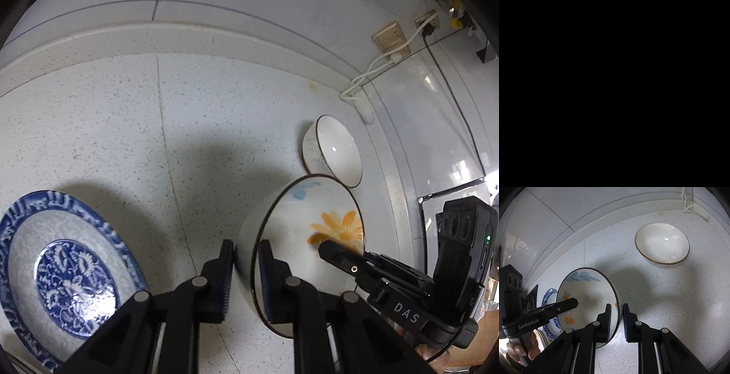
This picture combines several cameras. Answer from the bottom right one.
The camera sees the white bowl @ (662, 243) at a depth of 19.5 centimeters.
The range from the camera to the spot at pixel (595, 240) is 29.1 centimeters.
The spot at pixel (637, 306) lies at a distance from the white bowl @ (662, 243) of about 17.6 centimeters.
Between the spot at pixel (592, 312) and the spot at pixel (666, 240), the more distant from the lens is the spot at pixel (666, 240).
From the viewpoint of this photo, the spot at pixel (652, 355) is 4.1 centimeters away.
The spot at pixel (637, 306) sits 17.6 centimeters from the camera.
